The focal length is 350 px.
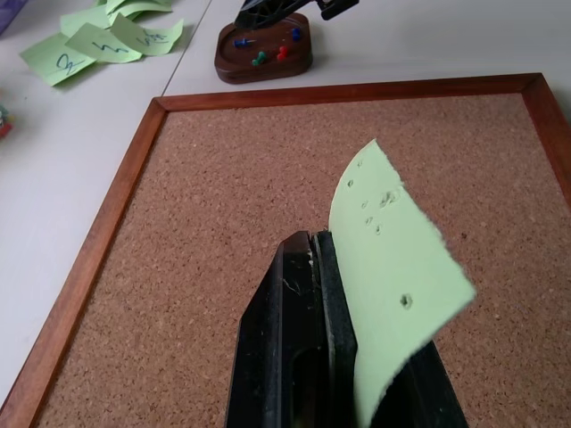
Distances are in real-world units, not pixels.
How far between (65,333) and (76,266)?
4.1cm

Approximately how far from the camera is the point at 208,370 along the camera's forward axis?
0.17 m

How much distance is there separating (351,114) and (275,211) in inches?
3.70

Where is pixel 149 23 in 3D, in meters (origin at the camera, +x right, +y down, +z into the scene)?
(-0.160, -0.226, 0.409)

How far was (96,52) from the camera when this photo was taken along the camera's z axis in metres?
0.37

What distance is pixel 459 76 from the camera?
0.827 ft

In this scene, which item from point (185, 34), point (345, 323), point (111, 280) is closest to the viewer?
point (345, 323)

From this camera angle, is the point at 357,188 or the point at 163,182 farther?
the point at 163,182

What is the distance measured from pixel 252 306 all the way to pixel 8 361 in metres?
0.20

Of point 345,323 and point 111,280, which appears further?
point 111,280

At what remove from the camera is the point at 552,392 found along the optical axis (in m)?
0.14

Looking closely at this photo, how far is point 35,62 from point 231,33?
0.23 meters

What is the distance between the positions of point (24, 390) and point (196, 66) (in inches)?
11.50

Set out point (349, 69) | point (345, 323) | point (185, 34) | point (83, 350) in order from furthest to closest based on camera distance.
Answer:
point (185, 34)
point (349, 69)
point (83, 350)
point (345, 323)

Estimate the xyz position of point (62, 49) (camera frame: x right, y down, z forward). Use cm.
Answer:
(-25.0, -18.6, 38.9)

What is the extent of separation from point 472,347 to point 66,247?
24.3 centimetres

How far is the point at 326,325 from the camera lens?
6.3cm

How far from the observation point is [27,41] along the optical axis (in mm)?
440

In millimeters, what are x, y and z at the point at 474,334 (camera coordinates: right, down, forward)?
(84, 54, 156)

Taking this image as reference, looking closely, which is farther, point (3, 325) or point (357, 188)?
point (3, 325)

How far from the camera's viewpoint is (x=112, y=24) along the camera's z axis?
35.6 centimetres

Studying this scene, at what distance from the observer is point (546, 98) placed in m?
0.22

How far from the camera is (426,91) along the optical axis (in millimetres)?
244
